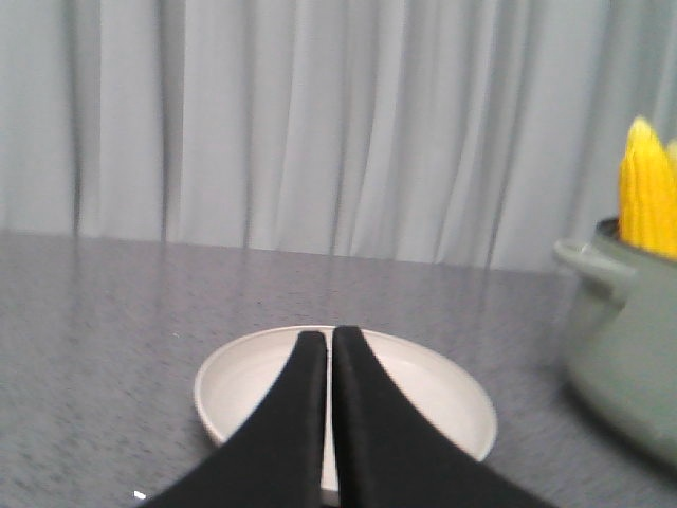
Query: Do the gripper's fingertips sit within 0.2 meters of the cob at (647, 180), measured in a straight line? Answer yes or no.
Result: no
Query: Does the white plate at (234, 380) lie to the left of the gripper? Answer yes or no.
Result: yes
